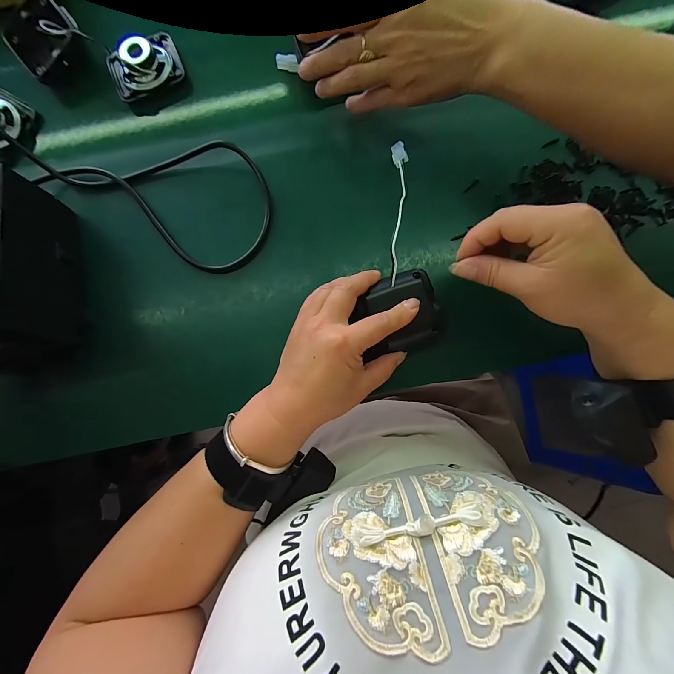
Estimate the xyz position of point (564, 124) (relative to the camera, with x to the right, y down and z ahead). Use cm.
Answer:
(17.5, -16.4, 23.5)

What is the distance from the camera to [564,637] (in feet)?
0.478

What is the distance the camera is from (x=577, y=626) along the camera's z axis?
5.79 inches

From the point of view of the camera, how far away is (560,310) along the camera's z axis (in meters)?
0.203

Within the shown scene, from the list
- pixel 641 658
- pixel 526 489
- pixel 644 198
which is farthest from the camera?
pixel 644 198

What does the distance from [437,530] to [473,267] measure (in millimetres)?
178

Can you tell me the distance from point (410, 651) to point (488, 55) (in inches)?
15.08

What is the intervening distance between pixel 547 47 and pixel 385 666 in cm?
38.3

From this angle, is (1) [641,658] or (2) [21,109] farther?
(2) [21,109]

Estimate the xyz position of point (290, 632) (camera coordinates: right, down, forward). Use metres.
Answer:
(-0.023, 0.150, 0.155)

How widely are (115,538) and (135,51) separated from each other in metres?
0.450

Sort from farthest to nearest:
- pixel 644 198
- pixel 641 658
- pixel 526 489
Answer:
1. pixel 644 198
2. pixel 526 489
3. pixel 641 658

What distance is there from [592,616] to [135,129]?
519 millimetres

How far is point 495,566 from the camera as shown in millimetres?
168

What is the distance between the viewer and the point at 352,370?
0.222 m

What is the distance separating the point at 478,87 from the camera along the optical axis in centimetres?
24.8

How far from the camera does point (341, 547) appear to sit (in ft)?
0.620

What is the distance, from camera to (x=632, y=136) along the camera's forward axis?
213mm

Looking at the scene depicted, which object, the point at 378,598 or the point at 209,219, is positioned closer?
the point at 378,598

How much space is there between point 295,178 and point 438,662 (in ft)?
1.182

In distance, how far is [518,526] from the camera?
7.22 inches

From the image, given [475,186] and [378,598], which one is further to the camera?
[475,186]

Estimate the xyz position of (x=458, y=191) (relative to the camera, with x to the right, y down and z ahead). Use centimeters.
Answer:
(12.1, -14.4, 30.3)
